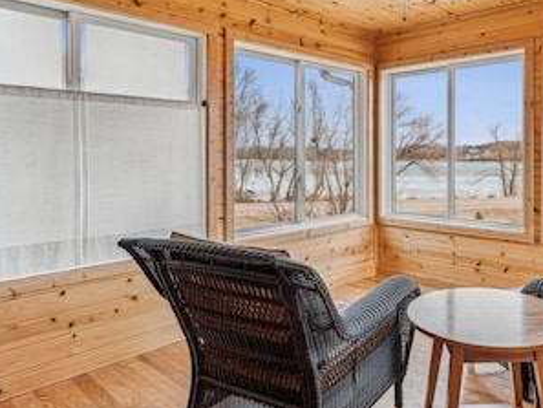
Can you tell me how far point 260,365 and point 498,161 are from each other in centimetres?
290

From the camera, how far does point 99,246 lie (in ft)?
10.7

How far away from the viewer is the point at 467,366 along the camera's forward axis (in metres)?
2.82

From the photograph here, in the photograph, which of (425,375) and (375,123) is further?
(375,123)

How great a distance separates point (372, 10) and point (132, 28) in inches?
72.0

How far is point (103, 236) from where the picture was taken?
3258mm

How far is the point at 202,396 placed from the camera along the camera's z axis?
7.11 ft

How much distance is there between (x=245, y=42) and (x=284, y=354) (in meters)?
2.64

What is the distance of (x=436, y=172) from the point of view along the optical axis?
4364 mm

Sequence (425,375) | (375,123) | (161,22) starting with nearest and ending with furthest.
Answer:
1. (425,375)
2. (161,22)
3. (375,123)

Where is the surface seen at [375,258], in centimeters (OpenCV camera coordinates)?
(108, 55, 482)

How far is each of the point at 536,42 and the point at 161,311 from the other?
3.35 meters

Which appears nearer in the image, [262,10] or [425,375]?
[425,375]

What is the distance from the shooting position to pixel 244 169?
3966 mm

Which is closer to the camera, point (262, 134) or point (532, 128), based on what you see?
point (532, 128)

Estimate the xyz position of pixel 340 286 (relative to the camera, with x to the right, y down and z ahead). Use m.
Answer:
(0.68, 0.75, 4.55)

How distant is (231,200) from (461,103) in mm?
2195

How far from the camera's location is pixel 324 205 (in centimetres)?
455

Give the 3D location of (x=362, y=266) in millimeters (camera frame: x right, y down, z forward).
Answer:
(927, 601, 4732)

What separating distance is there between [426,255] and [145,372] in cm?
245

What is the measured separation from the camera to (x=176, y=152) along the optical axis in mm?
3480

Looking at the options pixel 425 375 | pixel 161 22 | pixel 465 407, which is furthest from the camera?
pixel 161 22

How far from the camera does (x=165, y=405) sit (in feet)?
9.09
